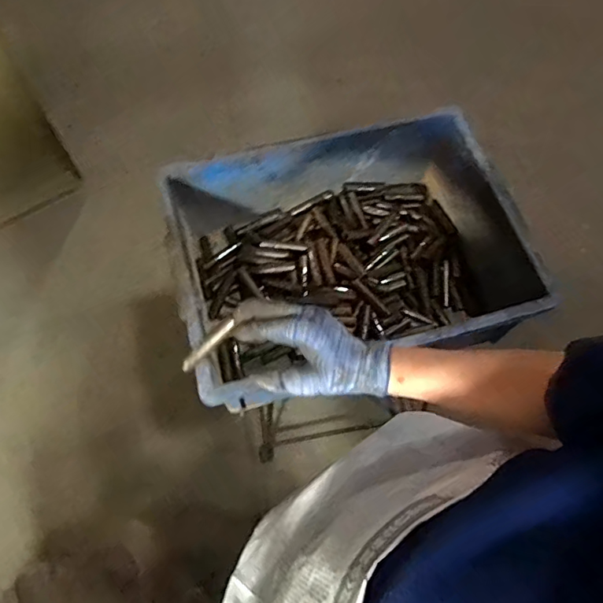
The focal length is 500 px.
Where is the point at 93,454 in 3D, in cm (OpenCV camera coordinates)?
(-58.3, 42.9, 140.3)

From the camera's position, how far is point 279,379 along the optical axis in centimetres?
45.0

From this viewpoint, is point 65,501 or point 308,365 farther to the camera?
point 65,501

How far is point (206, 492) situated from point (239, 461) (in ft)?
0.398

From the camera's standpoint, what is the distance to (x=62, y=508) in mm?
1352

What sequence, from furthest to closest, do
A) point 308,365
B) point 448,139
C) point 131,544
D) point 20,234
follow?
point 20,234 > point 131,544 > point 448,139 > point 308,365

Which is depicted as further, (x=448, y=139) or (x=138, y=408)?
(x=138, y=408)

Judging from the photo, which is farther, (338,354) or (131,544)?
(131,544)

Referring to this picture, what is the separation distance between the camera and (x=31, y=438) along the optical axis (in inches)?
56.15

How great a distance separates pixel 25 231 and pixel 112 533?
0.953m

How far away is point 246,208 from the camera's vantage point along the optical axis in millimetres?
848

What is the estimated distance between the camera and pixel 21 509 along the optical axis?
4.456 feet

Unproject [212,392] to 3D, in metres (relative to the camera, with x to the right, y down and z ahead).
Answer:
(-0.107, 0.109, 0.603)

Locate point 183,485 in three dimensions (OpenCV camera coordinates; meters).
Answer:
(-0.331, 0.513, 1.399)

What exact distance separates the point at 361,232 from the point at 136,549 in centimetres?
102.2

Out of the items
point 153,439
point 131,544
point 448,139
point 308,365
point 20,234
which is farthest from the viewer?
point 20,234

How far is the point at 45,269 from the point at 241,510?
0.946m

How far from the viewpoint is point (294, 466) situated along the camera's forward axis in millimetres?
1396

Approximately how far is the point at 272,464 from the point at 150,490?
0.343m

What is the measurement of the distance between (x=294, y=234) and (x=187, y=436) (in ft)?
2.742

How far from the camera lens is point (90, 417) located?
1434mm

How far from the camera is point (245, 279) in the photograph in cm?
79.5

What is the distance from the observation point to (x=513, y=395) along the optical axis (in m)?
0.446
